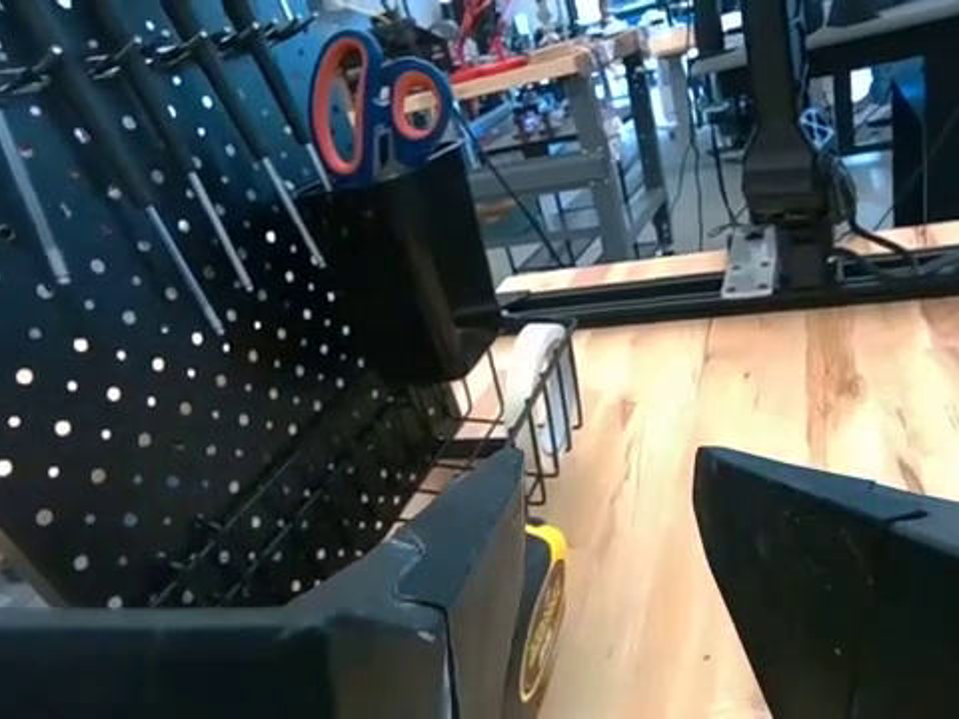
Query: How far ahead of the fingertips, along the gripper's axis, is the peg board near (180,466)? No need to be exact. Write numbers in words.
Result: one hundred eighty-six millimetres
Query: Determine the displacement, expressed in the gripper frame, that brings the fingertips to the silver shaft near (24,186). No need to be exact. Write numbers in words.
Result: left two hundred thirty millimetres, up thirty-five millimetres, forward one hundred seventy-three millimetres
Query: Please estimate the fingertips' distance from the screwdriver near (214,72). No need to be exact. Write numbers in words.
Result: three hundred forty-nine millimetres
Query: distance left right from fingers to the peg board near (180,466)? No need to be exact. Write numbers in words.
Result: left two hundred two millimetres
